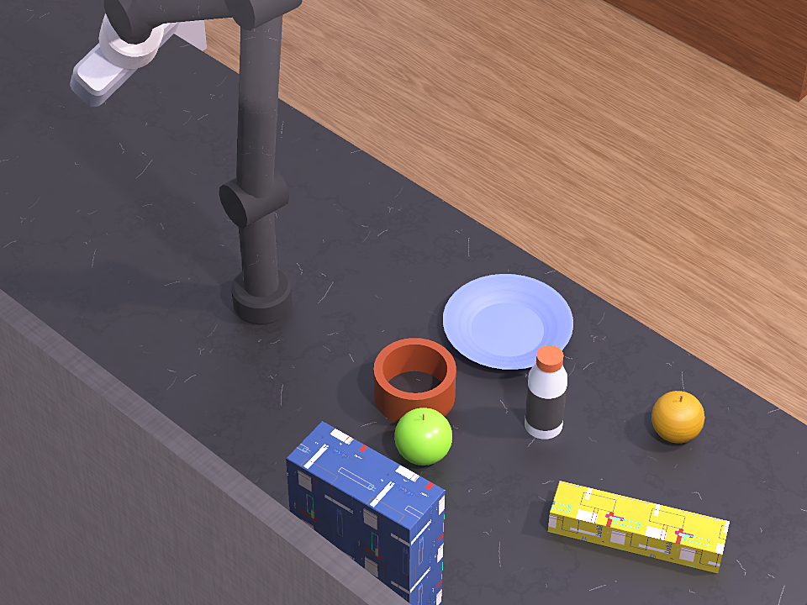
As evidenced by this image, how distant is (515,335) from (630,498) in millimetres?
298

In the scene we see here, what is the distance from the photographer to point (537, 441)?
6.743 feet

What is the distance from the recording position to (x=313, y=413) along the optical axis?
208.3cm

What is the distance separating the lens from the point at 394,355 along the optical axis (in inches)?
82.51

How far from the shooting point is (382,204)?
233.0 cm

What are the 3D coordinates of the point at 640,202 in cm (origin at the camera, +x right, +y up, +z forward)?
(43.7, 18.3, 325.4)

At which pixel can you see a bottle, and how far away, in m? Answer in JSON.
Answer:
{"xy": [546, 394], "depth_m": 2.000}

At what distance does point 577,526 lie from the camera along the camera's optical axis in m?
1.94

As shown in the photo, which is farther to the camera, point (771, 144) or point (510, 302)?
point (771, 144)

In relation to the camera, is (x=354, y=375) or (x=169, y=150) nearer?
(x=354, y=375)

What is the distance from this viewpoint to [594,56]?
3548 mm

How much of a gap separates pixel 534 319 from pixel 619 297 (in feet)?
3.06

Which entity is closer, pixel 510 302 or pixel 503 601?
pixel 503 601

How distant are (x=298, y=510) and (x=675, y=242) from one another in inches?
60.17

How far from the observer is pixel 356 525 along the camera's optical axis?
1761 millimetres

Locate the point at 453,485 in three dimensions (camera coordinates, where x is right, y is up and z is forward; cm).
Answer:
(5.7, -20.8, 201.1)

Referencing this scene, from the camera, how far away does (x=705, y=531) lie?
75.67 inches

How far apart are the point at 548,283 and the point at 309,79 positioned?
4.533ft
